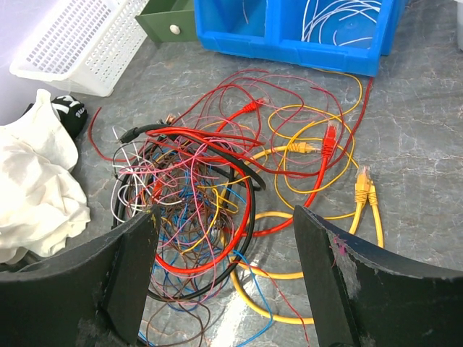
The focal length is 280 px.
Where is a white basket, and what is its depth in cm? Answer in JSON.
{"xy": [102, 35], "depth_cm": 52.5}
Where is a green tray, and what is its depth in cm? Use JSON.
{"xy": [160, 14], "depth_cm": 55.1}
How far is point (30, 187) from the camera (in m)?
0.447
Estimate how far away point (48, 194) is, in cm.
46.9
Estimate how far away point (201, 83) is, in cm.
52.4
